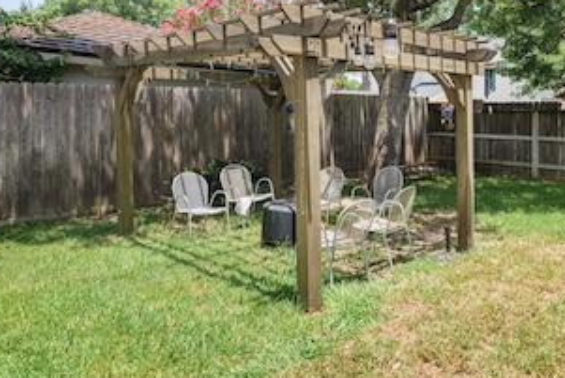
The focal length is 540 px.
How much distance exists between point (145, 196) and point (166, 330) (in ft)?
16.9

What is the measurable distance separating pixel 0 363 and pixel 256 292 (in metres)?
1.79

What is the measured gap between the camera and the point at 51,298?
5232mm

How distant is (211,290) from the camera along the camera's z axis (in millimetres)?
5134

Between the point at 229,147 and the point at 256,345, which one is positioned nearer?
the point at 256,345

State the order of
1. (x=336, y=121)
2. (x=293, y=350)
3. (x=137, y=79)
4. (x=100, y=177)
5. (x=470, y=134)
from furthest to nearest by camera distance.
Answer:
1. (x=336, y=121)
2. (x=100, y=177)
3. (x=137, y=79)
4. (x=470, y=134)
5. (x=293, y=350)

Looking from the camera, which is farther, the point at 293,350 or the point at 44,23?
the point at 44,23

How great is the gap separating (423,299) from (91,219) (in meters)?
5.54

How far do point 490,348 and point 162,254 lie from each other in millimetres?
3867

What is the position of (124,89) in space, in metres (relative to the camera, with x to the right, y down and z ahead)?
(-1.81, -1.22, 6.88)

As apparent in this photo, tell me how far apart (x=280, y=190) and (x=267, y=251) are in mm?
2932

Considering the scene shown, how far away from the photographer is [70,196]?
858 cm

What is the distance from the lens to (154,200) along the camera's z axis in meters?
9.35

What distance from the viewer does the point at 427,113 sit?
12.5 metres

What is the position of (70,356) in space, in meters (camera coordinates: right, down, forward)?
(-1.30, 1.04, 4.05)

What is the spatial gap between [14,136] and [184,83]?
322 centimetres

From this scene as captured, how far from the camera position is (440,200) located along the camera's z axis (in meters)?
8.81

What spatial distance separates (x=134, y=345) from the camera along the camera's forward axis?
13.6 ft

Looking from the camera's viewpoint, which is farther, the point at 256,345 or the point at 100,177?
the point at 100,177

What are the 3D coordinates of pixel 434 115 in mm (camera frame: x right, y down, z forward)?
(3632, -1728, 12425)

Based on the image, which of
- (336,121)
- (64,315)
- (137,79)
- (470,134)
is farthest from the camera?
(336,121)

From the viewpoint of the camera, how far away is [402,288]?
15.8 feet

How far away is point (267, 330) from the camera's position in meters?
4.18
